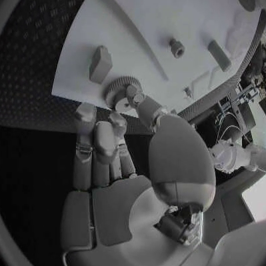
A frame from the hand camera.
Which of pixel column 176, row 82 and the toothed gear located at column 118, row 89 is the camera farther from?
Pixel column 176, row 82
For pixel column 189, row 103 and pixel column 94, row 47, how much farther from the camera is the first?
Approx. 22.9cm
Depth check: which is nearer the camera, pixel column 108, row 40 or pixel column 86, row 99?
Pixel column 108, row 40
